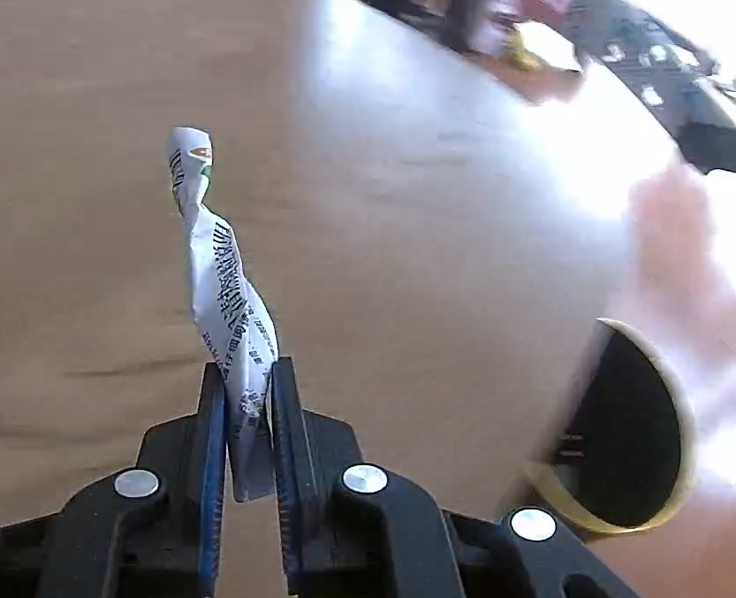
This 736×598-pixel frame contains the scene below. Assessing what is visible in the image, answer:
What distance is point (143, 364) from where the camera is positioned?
191 mm

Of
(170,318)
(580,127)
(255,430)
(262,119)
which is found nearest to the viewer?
(255,430)

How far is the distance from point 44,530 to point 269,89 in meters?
0.310

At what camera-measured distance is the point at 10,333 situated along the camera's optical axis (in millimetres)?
177

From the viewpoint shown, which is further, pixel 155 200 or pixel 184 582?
pixel 155 200

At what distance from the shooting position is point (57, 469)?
0.156 meters

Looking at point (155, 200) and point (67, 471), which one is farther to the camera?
point (155, 200)

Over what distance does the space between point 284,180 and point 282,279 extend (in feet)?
0.217

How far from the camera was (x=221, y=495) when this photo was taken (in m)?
0.082

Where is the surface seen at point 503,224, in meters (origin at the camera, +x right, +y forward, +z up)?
(0.079, 0.305, 0.041)

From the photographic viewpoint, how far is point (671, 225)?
1278 mm

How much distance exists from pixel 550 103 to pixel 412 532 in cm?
163.4

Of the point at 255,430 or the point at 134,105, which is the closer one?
the point at 255,430

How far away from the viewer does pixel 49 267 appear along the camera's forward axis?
20.1 cm

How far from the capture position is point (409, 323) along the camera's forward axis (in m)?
0.242

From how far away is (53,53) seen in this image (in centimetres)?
29.5

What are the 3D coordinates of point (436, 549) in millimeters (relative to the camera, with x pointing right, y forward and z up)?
(11, 69, -34)

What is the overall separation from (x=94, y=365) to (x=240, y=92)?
0.671 feet

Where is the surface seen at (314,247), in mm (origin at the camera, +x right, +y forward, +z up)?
(-25, 253, 24)

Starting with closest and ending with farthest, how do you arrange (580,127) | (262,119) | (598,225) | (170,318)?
(170,318) < (262,119) < (598,225) < (580,127)

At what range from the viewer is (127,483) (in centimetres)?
7.6

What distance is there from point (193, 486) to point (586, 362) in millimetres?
227

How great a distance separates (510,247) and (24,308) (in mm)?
244
